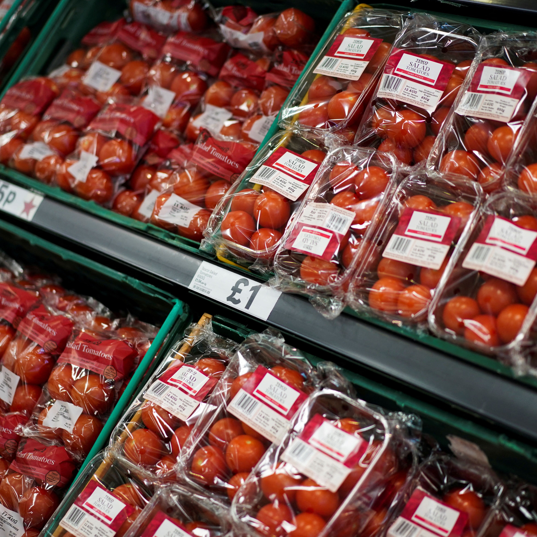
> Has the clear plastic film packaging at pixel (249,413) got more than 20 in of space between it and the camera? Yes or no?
yes
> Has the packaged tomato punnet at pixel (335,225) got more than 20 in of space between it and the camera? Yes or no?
yes
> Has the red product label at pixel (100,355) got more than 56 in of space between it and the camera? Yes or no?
no
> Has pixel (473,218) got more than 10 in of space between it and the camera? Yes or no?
yes
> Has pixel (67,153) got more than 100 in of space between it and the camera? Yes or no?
no
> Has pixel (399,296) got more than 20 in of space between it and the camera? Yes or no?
yes
